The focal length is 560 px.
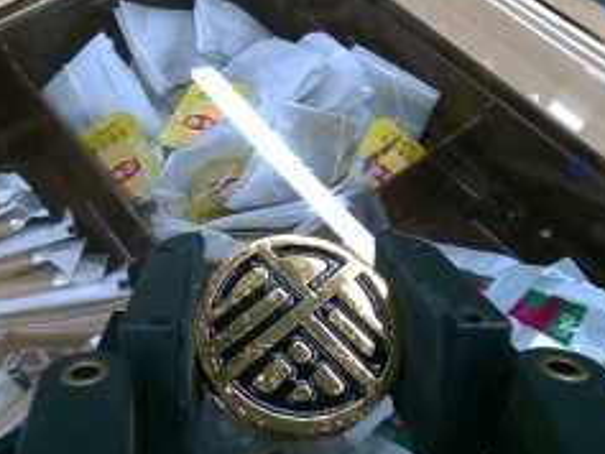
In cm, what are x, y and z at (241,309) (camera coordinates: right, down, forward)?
(-1.0, 1.3, 8.6)

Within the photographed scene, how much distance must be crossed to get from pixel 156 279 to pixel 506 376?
50 millimetres

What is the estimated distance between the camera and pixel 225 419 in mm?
133

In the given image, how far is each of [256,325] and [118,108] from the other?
0.139m

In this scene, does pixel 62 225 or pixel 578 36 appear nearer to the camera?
pixel 62 225

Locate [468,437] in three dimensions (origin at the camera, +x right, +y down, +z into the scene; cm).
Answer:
(2.2, 2.8, 7.6)

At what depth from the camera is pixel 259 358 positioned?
82 mm

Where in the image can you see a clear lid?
[593, 149]

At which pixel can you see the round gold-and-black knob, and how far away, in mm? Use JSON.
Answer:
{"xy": [297, 335], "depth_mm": 84}

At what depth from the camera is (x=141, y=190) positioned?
19.6cm

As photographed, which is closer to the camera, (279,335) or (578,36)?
(279,335)

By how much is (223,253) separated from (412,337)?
3.77 inches

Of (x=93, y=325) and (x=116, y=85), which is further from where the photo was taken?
(x=116, y=85)

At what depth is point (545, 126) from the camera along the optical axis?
0.194m

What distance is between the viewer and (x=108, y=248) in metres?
0.196

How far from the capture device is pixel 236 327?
84mm

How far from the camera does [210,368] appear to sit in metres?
0.080

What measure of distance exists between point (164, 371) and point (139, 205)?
5.41 inches

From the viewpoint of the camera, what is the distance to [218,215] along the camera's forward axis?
18.2 centimetres
